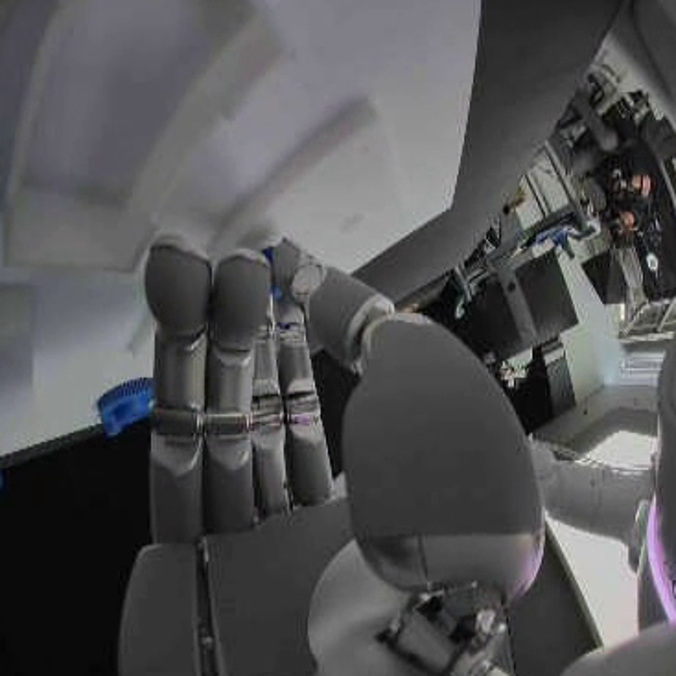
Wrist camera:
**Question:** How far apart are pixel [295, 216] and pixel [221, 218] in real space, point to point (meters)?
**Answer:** 0.037

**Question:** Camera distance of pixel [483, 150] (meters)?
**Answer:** 0.145

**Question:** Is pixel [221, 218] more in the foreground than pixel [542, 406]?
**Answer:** yes

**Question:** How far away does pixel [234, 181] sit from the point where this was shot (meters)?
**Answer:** 0.079

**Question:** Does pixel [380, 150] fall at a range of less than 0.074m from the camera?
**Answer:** no

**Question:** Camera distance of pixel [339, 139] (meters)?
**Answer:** 0.086

